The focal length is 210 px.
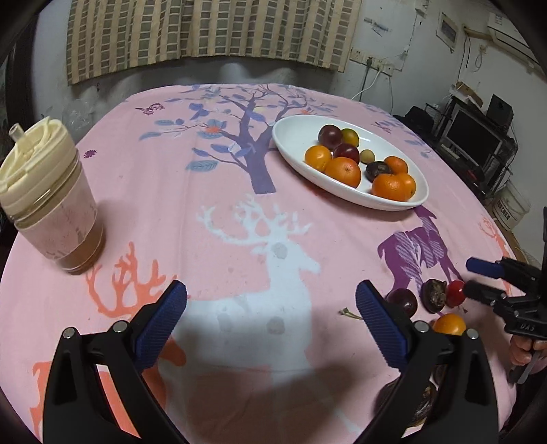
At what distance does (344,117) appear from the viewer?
48.8 centimetres

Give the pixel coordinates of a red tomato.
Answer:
[455, 293]

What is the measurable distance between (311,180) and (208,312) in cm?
17.1

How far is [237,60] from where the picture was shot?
78.0 centimetres

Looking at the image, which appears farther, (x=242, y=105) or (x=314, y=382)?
(x=242, y=105)

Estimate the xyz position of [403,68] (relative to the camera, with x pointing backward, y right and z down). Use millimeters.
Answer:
(-871, 864, -1018)

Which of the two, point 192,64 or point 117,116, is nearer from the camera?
point 117,116

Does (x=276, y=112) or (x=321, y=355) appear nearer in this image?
(x=321, y=355)

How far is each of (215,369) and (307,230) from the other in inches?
5.76

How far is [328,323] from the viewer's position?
143 mm

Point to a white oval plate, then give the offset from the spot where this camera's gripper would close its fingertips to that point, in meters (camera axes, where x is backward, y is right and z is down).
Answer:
[297, 137], offset (-0.190, 0.045, -0.178)

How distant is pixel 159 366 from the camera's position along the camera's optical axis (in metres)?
0.101

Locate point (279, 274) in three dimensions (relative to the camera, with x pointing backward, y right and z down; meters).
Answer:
(-0.168, 0.007, 0.040)

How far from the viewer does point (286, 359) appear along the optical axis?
12.2 centimetres

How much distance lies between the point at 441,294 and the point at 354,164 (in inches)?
6.87

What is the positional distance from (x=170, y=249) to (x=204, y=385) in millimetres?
110

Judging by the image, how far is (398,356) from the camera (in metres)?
0.058

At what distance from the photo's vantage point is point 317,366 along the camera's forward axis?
11.9 centimetres

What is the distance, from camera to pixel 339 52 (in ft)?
2.351

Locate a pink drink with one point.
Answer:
(44, 202)

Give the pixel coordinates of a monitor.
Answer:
(475, 137)
